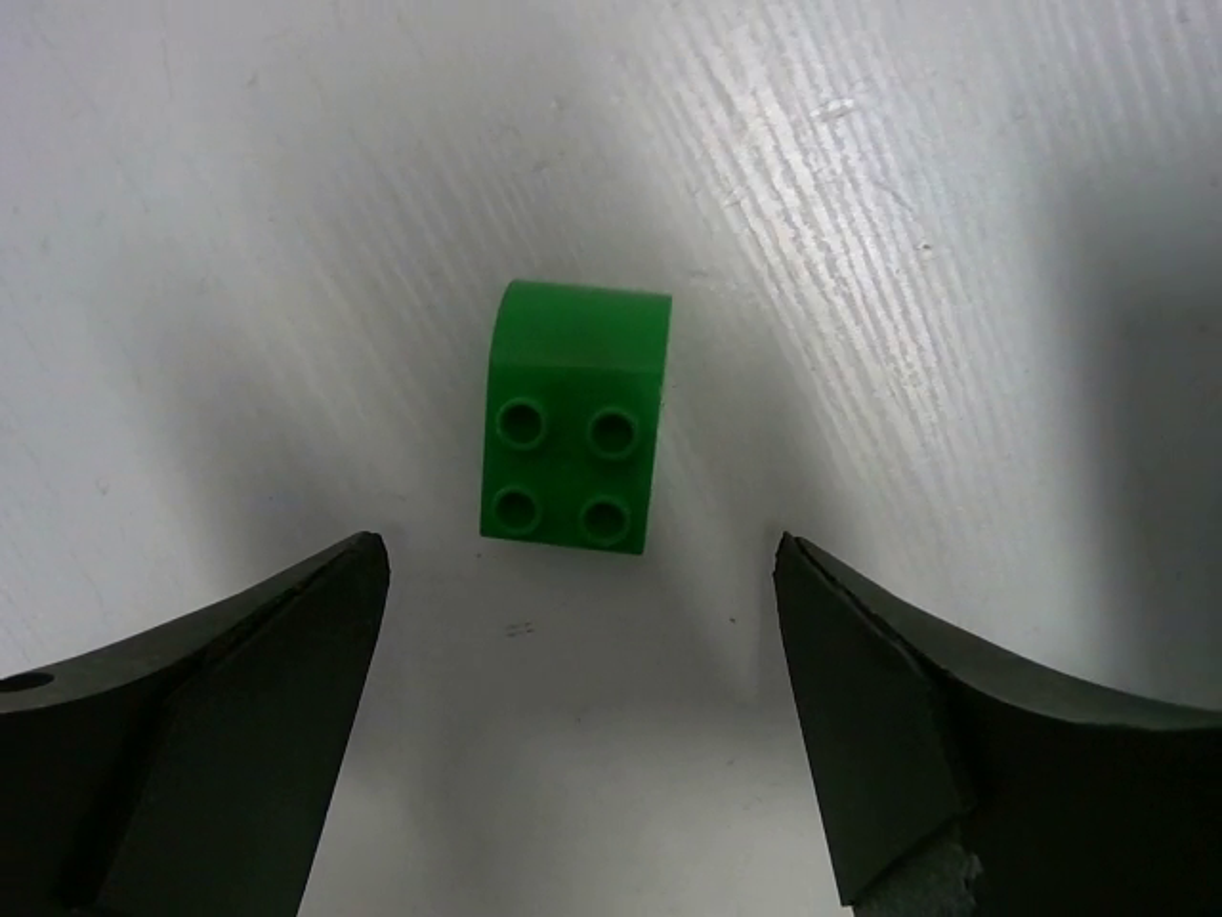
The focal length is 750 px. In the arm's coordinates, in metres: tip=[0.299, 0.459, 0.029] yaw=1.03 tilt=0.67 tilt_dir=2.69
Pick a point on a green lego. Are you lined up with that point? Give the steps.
Green lego: pixel (579, 352)
Going straight down, the gripper lands at: (579, 552)
Error right in the image ≈ 0.001 m
Error up in the image ≈ 0.040 m
Image right, in the arm's axes = (cos(yaw), sin(yaw)) = (cos(1.03), sin(1.03)) = (0.515, 0.857)
Image up, in the arm's axes = (-sin(yaw), cos(yaw)) = (-0.857, 0.515)
Move = error right × image right + error up × image up = 0.001 × (0.515, 0.857) + 0.040 × (-0.857, 0.515) = (-0.034, 0.021) m
New position = tip + move = (0.299, 0.459) + (-0.034, 0.021) = (0.265, 0.480) m
Length of the move = √((-0.034)² + 0.021²) = 0.040 m
Lined up (within 0.02 m)? 0.040 ≥ 0.02, so no
